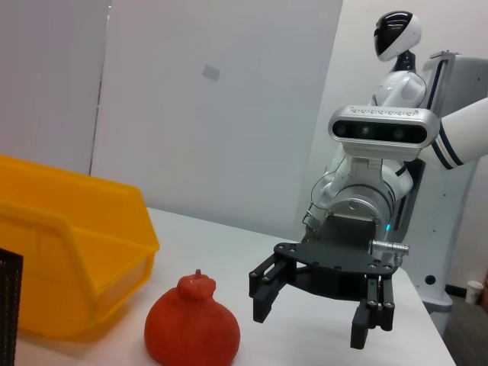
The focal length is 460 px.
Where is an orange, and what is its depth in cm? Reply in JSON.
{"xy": [192, 330], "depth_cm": 39.1}
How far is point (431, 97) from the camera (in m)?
1.969
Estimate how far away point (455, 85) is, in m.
1.911
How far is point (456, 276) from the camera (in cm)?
292.6
